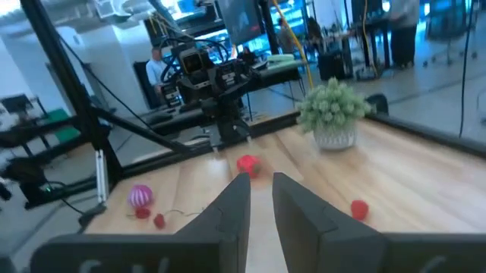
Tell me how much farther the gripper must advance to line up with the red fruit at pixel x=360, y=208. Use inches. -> 7.4 inches.
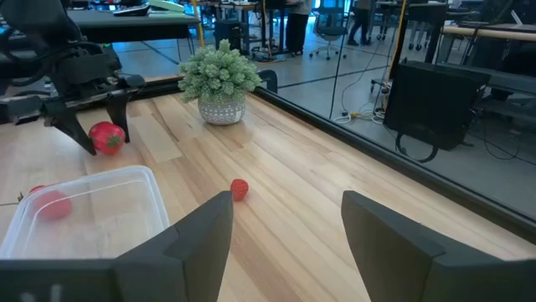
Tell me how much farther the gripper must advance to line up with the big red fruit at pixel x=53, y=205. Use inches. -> 5.8 inches.
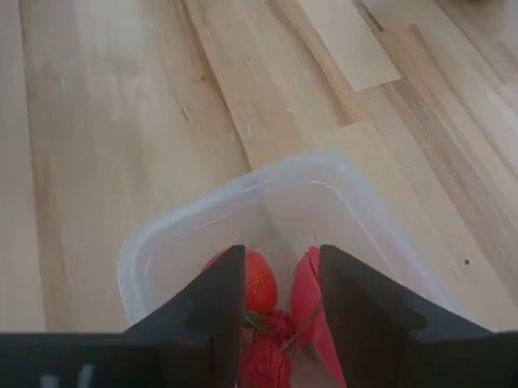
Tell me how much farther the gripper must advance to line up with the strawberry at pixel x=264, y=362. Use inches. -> 0.5 inches.
